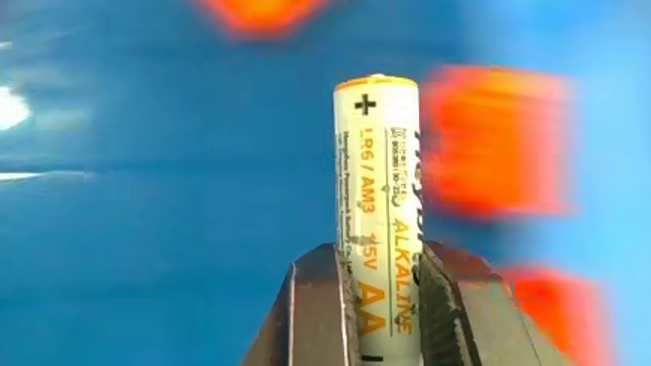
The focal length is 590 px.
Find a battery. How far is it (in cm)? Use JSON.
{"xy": [376, 227], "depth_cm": 9.0}
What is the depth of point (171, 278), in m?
0.127
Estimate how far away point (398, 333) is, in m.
0.089
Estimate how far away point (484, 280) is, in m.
0.081
